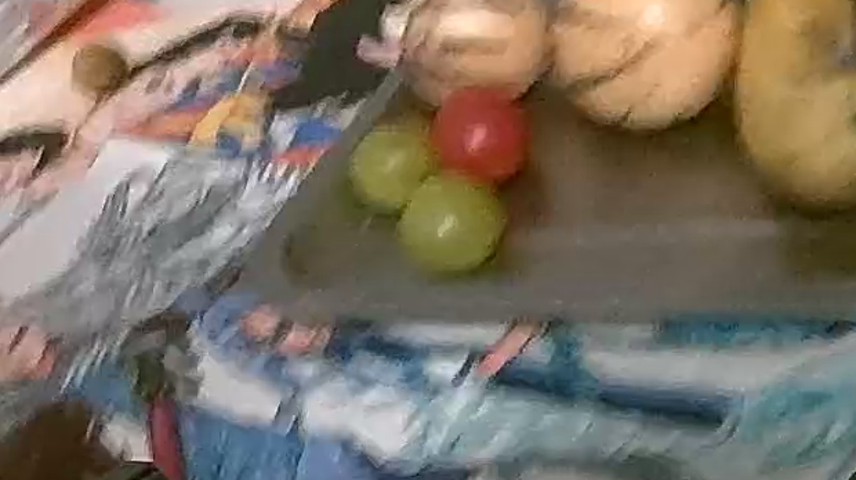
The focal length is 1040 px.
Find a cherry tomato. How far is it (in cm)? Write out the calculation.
Position in the image: (477, 128)
Edge pixels: (436, 119), (527, 150)
Apparent size = √((527 - 436)² + (150 - 119)²) = 96 px
Real size ≈ 2.8 cm
Depth = focal length × real size / apparent size = 1040 × 2.8 / 96 = 30.3 cm
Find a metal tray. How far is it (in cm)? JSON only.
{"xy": [621, 222], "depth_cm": 27.4}
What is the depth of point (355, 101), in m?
0.38
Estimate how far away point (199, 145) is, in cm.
38.4
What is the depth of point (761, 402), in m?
0.21
